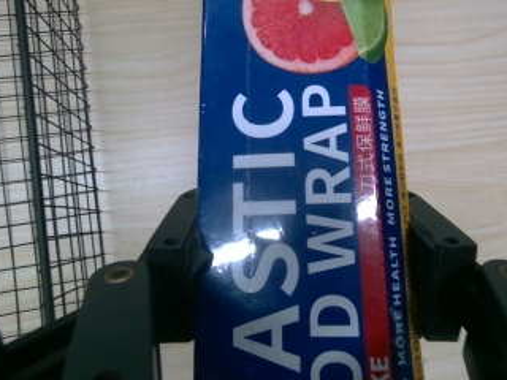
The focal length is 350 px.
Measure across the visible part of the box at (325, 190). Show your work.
Real span ≈ 4.9 cm
Opposite edges: (198, 190), (404, 190)
Span in pixels = 404 − 198 = 206 px
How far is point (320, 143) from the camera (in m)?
0.083
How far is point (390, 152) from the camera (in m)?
0.082
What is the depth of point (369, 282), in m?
0.076
